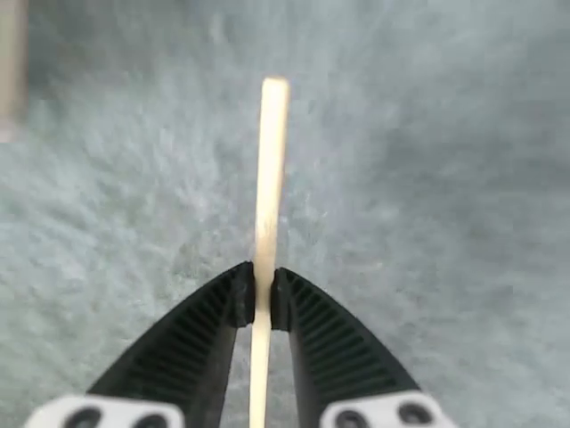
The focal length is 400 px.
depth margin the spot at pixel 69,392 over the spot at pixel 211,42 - 6 cm
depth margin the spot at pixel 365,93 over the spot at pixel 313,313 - 7 cm
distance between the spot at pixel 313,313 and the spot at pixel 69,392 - 20 cm
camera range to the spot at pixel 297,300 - 12 cm
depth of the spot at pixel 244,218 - 20 cm
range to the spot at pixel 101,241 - 20 cm
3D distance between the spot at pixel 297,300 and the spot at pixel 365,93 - 11 cm
